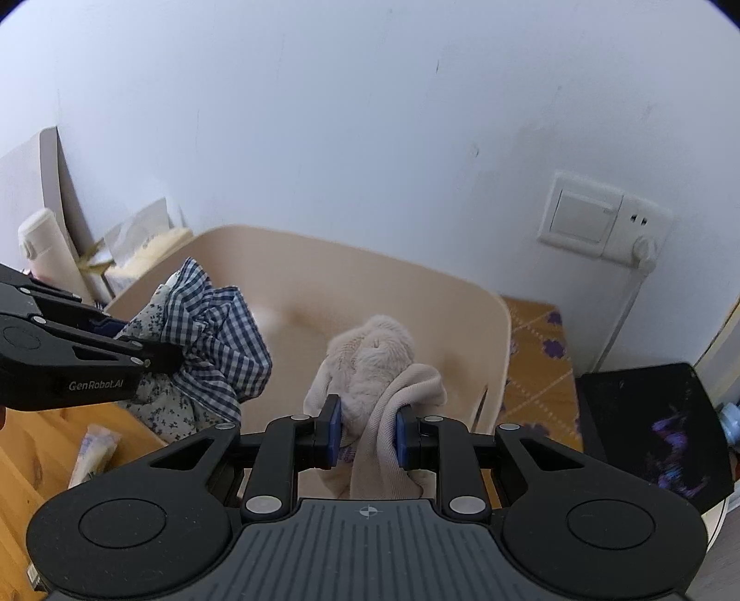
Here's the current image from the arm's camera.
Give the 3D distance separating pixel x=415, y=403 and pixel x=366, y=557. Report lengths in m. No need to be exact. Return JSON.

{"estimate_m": 0.08}

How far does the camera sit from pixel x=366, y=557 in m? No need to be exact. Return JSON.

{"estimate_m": 0.04}

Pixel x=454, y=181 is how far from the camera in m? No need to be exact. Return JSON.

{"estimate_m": 0.32}

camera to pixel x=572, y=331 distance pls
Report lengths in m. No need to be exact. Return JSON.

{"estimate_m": 0.38}

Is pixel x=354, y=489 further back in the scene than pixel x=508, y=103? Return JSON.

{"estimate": false}

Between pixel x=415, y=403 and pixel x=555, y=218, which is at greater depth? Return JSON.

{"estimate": "pixel x=555, y=218"}

